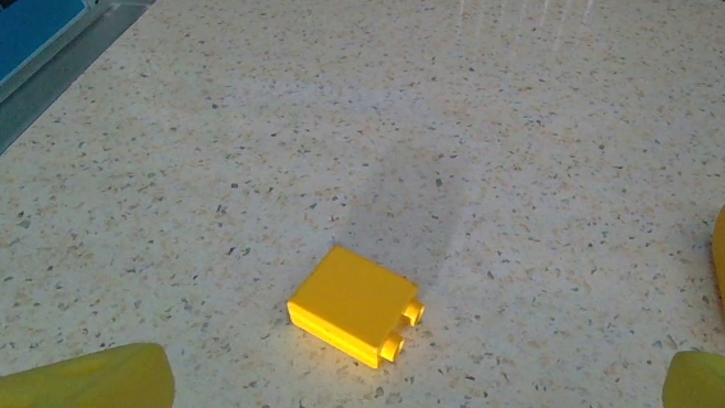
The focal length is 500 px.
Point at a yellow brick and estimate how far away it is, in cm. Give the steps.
Pixel: (356, 321)
Edge pixels: (333, 346), (380, 267)
Span in pixels = √((380 − 333)² + (346 − 267)²) = 92 px
Physical span ≈ 3.4 cm
Distance = focal length × physical span / span in pixels = 500 × 3.4 / 92 = 18.5 cm
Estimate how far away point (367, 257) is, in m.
0.21
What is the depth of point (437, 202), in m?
0.24
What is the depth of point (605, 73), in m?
0.32
